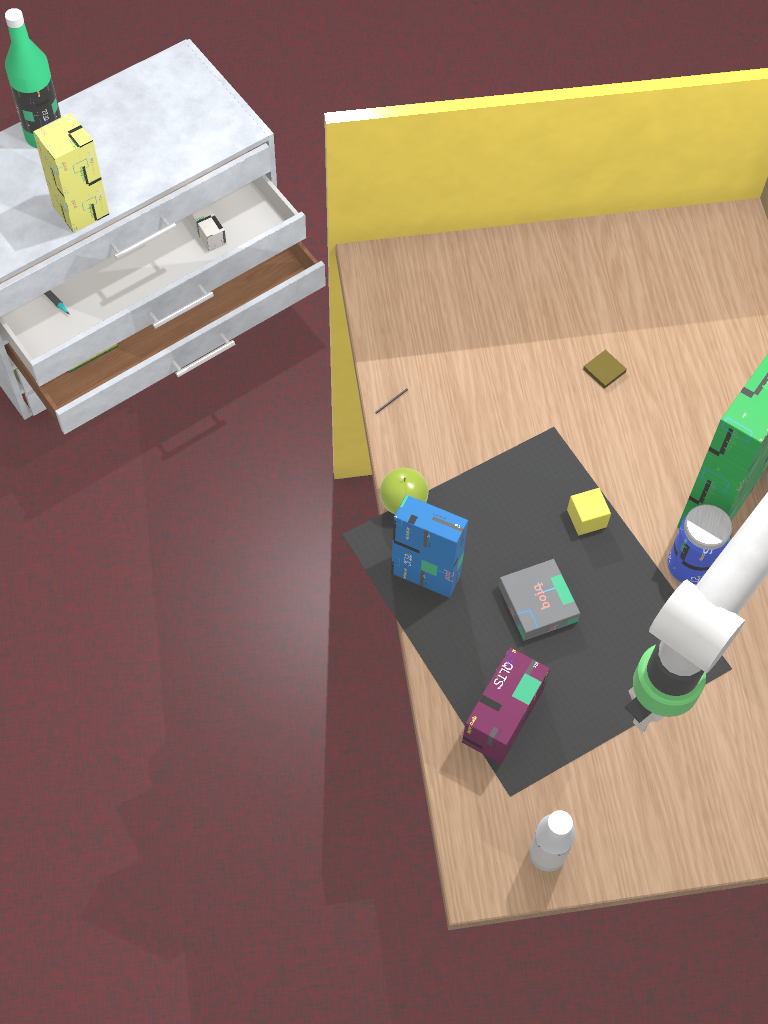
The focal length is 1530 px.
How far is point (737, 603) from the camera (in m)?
1.475
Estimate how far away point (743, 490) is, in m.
2.082
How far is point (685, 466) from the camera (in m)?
2.237
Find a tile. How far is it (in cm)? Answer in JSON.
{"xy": [604, 369], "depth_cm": 230.2}
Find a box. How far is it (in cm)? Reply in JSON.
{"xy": [428, 545], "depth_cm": 202.1}
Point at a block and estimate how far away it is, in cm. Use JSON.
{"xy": [588, 511], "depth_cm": 214.8}
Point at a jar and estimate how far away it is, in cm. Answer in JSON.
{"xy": [699, 542], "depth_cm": 203.7}
